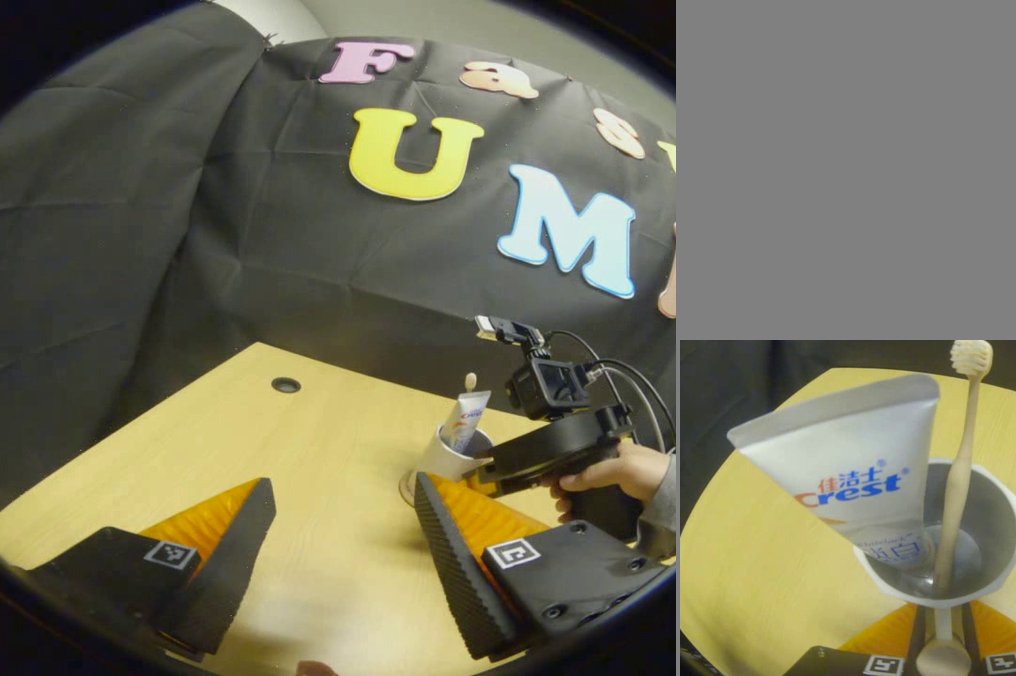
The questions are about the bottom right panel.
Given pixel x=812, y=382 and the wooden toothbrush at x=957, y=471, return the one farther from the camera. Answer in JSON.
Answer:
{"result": "pixel x=812, y=382"}
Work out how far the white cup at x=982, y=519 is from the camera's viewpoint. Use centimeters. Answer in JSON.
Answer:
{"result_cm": 11.4}
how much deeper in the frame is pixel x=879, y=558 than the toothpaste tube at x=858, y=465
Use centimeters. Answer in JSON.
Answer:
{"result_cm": 4.4}
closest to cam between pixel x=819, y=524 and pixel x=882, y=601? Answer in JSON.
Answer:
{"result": "pixel x=882, y=601"}
